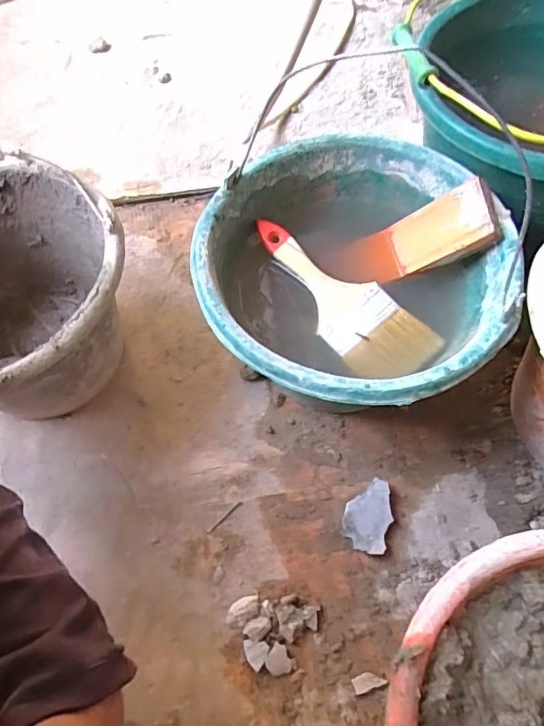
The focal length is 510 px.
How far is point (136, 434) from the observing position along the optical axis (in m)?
0.529

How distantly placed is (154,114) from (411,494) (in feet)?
2.213

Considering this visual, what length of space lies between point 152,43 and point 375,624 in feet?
3.018

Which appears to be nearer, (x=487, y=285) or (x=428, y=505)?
(x=487, y=285)

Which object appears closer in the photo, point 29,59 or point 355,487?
point 355,487

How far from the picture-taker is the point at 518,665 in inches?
12.40

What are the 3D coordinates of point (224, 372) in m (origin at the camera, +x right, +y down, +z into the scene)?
(-0.052, 0.010, 0.564)

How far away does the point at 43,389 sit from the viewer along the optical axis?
46.7 centimetres

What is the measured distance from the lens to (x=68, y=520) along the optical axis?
492mm

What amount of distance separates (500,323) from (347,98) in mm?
545

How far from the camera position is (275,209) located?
0.502m

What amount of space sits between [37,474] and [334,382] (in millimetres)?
333

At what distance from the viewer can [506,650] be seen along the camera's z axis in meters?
0.318

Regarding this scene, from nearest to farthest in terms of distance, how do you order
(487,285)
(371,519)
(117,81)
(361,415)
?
1. (487,285)
2. (371,519)
3. (361,415)
4. (117,81)

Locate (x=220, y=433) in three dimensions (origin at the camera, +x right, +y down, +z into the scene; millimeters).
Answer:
(-53, 73, 530)

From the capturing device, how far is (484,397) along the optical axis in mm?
534

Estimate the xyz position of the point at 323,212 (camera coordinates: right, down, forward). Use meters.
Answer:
(0.054, -0.158, 0.527)

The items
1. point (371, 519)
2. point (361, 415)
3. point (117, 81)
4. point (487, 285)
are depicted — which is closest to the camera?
point (487, 285)

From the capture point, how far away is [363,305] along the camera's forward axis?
0.458m

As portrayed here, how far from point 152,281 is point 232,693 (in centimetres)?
43.6

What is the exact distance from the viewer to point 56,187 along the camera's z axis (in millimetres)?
474

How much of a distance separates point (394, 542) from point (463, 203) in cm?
30.9

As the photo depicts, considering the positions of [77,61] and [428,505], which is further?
[77,61]
